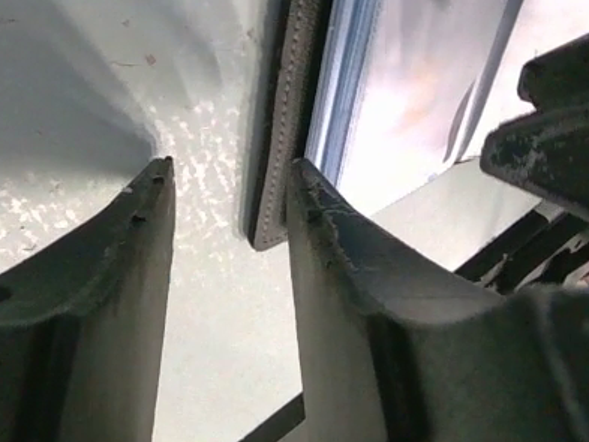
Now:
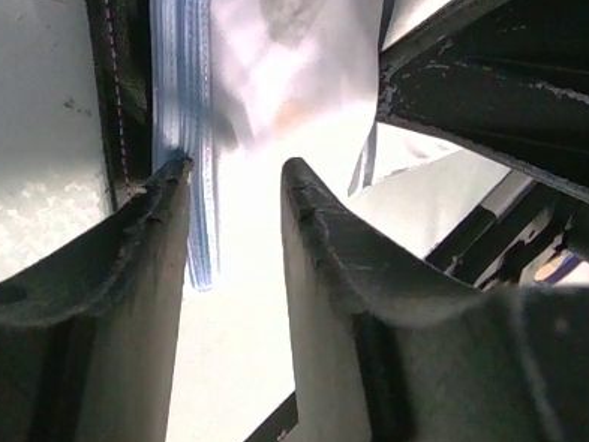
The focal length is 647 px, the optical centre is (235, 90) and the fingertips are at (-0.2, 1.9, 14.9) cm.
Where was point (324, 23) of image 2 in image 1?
out of view
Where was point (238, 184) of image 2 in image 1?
[367, 135]
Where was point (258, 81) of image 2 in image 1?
[409, 34]
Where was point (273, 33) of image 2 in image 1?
out of view
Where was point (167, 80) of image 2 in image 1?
[343, 20]
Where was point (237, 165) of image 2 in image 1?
[370, 116]
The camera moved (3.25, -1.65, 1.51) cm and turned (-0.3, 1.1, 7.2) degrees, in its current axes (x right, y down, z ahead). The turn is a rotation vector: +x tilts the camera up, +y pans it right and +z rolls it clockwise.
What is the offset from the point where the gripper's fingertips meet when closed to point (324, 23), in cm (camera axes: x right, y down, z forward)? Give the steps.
Match in image 1: out of view, so can't triangulate
Depth by eye ≈ 15.4 cm
Right of the camera = (x − centre x) × depth ÷ focal length = (324 − 235) × 15.4 ÷ 647 = 2.1 cm
Down from the camera = (y − centre y) × depth ÷ focal length = (23 − 90) × 15.4 ÷ 647 = -1.6 cm
From the fingertips = (right, down, depth) − fingertips = (2.1, -1.6, 15.4) − (-0.2, 1.9, 14.9) = (2.3, -3.5, 0.5) cm
Would closing now pinch that exact spot? no
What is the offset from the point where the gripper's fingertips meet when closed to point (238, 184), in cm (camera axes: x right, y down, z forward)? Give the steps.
Match in image 1: (367, 135)
Lens distortion: small
Corrected for the turn = (367, 135) rotated by (0.3, -1.1, -7.2) degrees = (358, 115)
Shift in x = 358 − 238 = 120 px
Pixels from centre = 358 − 235 = 123 px
Depth = (focal length × move right − pixels from centre × move ahead) ÷ shift = (647 × 3.25 − 123 × 1.51) ÷ 120 = (2102.75 − 185.73) ÷ 120 = 1917.02 ÷ 120 = 16.0 cm
Right of the camera = (x − centre x) × depth ÷ focal length = (238 − 235) × 16.0 ÷ 647 = 0.1 cm
Down from the camera = (y − centre y) × depth ÷ focal length = (184 − 90) × 16.0 ÷ 647 = 2.3 cm
From the fingertips = (right, down, depth) − fingertips = (0.1, 2.3, 16.0) − (-0.2, 1.9, 14.9) = (0.3, 0.4, 1.1) cm
Would closing now pinch that exact spot? maybe
